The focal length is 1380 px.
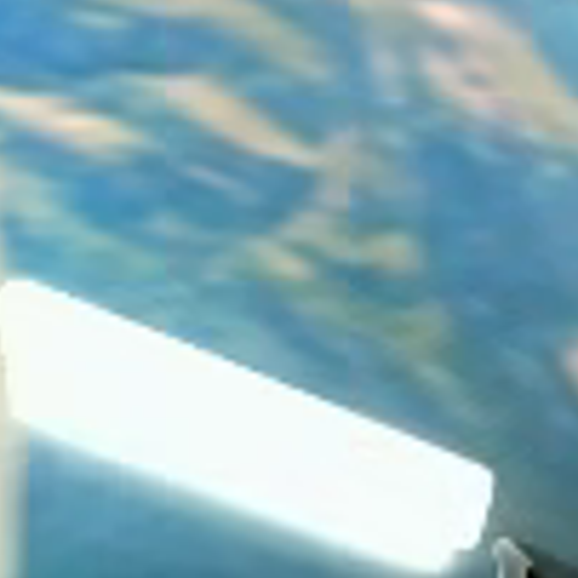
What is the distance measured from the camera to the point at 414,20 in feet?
1.554

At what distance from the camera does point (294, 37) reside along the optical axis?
449mm

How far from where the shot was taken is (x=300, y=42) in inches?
17.71

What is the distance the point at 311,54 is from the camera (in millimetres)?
451
